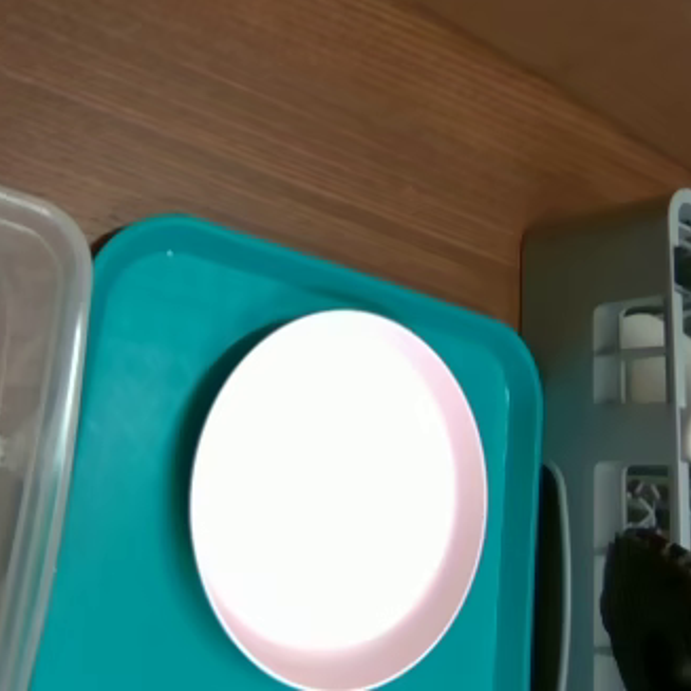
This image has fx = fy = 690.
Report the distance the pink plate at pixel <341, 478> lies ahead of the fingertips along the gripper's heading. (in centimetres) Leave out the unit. 22
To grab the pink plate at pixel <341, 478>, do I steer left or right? right
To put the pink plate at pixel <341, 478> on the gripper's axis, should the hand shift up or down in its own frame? down
